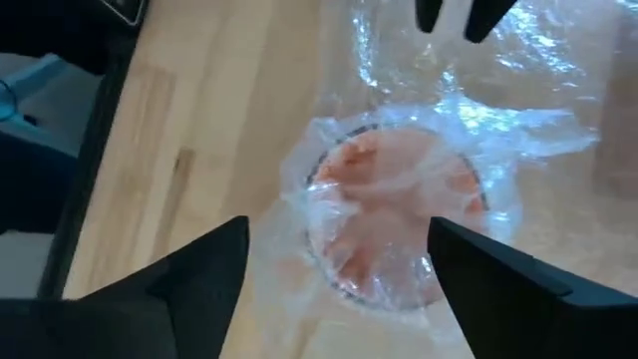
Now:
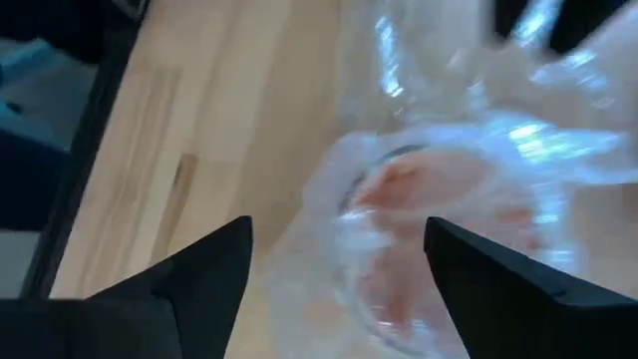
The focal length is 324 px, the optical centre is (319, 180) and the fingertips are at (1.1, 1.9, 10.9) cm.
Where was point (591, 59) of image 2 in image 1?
[552, 47]
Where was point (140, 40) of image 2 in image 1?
[138, 47]
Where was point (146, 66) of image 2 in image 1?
[145, 69]
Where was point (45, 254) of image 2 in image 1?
[60, 249]
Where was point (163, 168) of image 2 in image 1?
[163, 162]
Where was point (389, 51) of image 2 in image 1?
[364, 47]
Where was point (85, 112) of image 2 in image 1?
[90, 118]
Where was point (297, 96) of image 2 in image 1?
[281, 90]
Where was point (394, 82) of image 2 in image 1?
[369, 73]
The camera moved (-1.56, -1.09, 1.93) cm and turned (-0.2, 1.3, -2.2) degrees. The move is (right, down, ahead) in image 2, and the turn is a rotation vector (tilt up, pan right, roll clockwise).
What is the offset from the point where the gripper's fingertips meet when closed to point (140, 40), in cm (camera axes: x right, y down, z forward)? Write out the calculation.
Match in image 1: (138, 47)
Lens distortion: small
With the camera's turn undone = (138, 47) rotated by (0.2, -1.3, 2.2) degrees = (133, 37)
Disparity in x = 133 - 140 = -7 px, too small to triangulate
Depth ≈ 22.7 cm
Right of the camera ≈ -12.7 cm
Down from the camera ≈ -10.0 cm
Offset = (right, down, depth) - fingertips = (-12.7, -10.0, 22.7) - (1.1, 1.9, 10.9) = (-13.8, -11.9, 11.8) cm
If I closed now, would that point be between the fingertips? no
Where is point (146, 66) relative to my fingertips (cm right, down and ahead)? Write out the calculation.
Match in image 1: (145, 69)
Lens distortion: small
With the camera's turn undone = (145, 69) rotated by (0.2, -1.3, 2.2) degrees = (140, 60)
Disparity in x = 140 - 146 = -6 px, too small to triangulate
Depth ≈ 22.6 cm
Right of the camera ≈ -12.2 cm
Down from the camera ≈ -8.1 cm
Offset = (right, down, depth) - fingertips = (-12.2, -8.1, 22.6) - (1.1, 1.9, 10.9) = (-13.3, -10.0, 11.7) cm
If I closed now, would that point be between the fingertips? no
